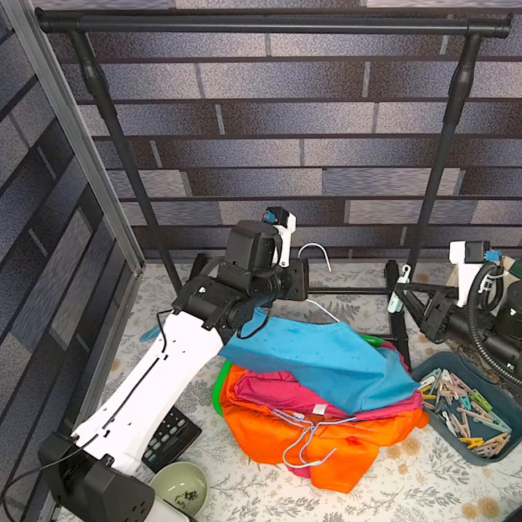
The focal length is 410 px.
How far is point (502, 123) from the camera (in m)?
0.955
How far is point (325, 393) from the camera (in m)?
0.867
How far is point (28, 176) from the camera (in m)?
0.799
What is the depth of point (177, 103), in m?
0.915
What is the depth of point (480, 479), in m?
0.847
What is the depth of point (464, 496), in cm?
82.2
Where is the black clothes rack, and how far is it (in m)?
(470, 31), 0.570 m
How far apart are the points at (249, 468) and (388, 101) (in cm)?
85.0
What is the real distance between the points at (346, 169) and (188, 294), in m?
0.667
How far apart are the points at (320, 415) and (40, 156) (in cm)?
78.1
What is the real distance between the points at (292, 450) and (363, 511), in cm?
20.6
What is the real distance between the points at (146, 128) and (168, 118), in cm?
6.3
